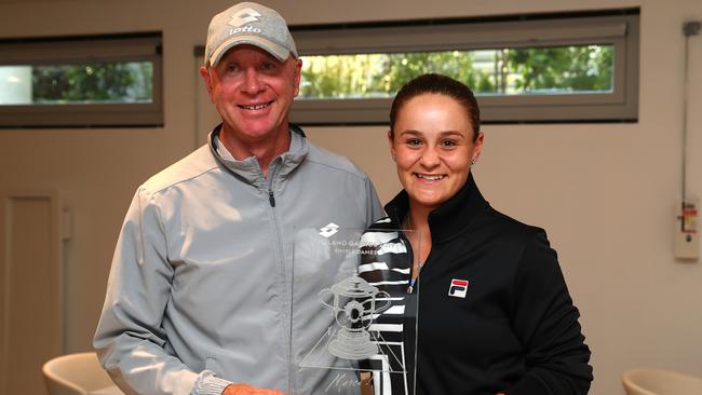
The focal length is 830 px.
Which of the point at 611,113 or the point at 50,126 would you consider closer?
the point at 611,113

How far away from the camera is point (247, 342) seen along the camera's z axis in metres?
1.94

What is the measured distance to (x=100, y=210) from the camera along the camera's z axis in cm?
512

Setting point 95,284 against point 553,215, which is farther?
point 95,284

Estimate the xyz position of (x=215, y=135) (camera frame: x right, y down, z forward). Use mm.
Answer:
(-345, -158, 2117)

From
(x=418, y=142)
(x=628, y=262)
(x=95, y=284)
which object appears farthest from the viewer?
(x=95, y=284)

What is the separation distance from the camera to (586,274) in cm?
430

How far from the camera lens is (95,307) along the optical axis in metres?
5.14

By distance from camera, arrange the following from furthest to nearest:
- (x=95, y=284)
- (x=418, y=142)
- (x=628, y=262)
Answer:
(x=95, y=284) > (x=628, y=262) > (x=418, y=142)

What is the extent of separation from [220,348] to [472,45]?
294cm

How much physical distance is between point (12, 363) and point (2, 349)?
115 millimetres

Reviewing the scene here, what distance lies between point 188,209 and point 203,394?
44 centimetres

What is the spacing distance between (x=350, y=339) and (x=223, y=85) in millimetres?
689

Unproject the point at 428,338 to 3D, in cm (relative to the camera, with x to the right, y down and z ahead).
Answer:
(16, 30, 175)

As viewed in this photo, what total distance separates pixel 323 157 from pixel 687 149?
2623 mm

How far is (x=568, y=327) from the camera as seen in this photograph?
173 centimetres

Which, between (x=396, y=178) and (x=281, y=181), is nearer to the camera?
(x=281, y=181)

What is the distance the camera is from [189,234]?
1.97 metres

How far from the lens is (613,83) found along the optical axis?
14.2 ft

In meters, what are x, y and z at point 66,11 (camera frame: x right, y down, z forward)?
(-1.75, -1.15, 5.12)

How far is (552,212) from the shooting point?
4352 mm

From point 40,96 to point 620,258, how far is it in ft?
12.2

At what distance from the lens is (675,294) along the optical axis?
418 cm
